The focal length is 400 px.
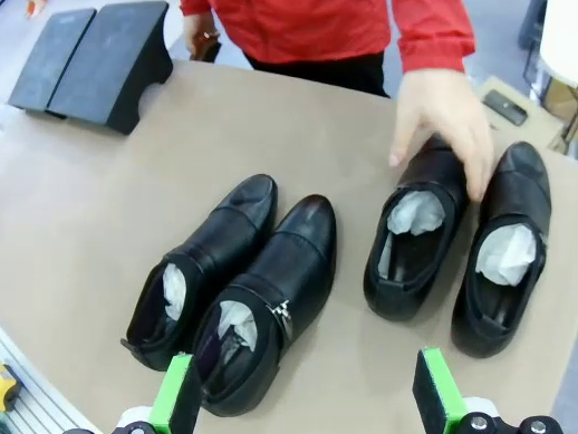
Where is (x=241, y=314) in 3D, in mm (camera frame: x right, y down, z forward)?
(-48, 97, 397)

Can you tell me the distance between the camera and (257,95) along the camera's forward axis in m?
0.63

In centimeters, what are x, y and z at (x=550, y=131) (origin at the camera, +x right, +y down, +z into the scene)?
(91.2, -31.8, 119.1)

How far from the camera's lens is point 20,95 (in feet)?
2.50

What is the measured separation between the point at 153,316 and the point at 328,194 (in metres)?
0.26

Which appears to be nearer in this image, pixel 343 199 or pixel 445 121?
pixel 445 121

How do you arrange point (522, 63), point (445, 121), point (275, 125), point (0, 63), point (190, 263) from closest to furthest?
1. point (445, 121)
2. point (190, 263)
3. point (275, 125)
4. point (522, 63)
5. point (0, 63)

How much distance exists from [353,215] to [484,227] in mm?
175

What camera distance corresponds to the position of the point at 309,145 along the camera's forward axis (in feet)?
1.83

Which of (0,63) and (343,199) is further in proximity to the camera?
(0,63)

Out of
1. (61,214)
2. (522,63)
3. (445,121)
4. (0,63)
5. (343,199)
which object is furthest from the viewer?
(0,63)

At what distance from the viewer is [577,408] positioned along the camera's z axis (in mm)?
985

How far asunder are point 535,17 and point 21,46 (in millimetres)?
4037

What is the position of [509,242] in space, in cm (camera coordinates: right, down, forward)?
(20.7, 2.2, 34.1)

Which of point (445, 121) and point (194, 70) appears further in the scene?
point (194, 70)

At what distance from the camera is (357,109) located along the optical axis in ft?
1.85

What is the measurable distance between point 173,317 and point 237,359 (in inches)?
3.37

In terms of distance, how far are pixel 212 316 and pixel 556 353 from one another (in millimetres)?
377

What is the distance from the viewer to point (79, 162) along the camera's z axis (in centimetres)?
68.0

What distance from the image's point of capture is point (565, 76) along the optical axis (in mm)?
512

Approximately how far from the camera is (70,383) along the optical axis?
49.2 cm

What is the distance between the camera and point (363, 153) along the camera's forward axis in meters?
0.53

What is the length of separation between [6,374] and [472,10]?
2.48 m
